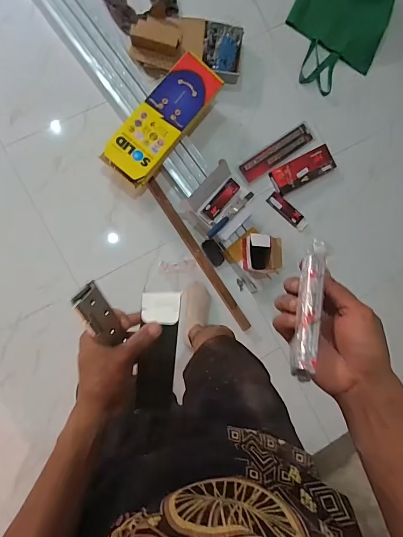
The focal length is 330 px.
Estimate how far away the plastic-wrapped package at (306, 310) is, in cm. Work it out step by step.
Edges: (318, 240), (300, 381)
Actual span ≈ 15.1 cm
Span in the image = sqrt((318 - 300)^2 + (381 - 240)^2) = 142 px
Distance = focal length * actual span / span in the image = 330 * 15.1 / 142 = 35.1 cm
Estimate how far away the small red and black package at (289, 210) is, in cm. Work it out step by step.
Edges: (270, 195), (305, 227)
Actual span ≈ 19.7 cm
Span in the image = sqrt((305 - 270)^2 + (227 - 195)^2) = 47 px
Distance = focal length * actual span / span in the image = 330 * 19.7 / 47 = 138.3 cm
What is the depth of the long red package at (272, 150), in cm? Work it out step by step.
Edges: (243, 176), (309, 130)
Actual span ≈ 33.1 cm
Span in the image = sqrt((309 - 243)^2 + (176 - 130)^2) = 80 px
Distance = focal length * actual span / span in the image = 330 * 33.1 / 80 = 136.5 cm
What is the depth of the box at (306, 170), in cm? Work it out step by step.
Edges: (273, 184), (331, 155)
Actual span ≈ 27.2 cm
Span in the image = sqrt((331 - 273)^2 + (184 - 155)^2) = 65 px
Distance = focal length * actual span / span in the image = 330 * 27.2 / 65 = 138.1 cm
